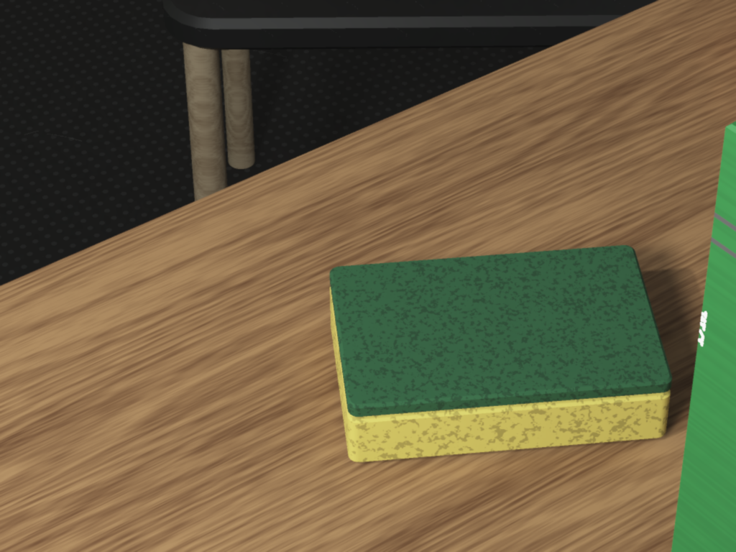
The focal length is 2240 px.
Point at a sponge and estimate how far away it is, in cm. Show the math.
Pixel: (497, 353)
Opposite edges: (336, 365), (660, 338)
Size in the image = sqrt((660 - 336)**2 + (365 - 338)**2) = 325 px
True size ~ 11.2 cm
Depth = focal length * true size / size in the image = 2240 * 11.2 / 325 = 77.2 cm
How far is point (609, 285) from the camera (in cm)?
79.5
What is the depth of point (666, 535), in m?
0.746
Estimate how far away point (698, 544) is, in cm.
51.5
